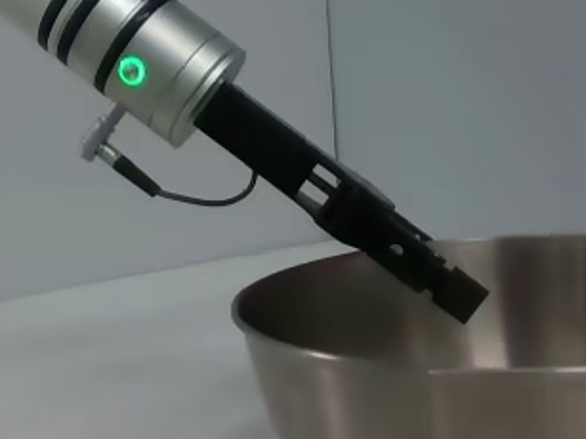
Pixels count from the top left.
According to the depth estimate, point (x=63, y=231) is 35.2 inches from the camera.
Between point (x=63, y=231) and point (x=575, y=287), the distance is 18.5 inches.
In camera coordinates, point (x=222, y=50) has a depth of 20.7 inches.
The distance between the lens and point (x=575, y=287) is 21.2 inches.
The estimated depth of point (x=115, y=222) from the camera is 36.1 inches.
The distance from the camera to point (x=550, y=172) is 33.4 inches.
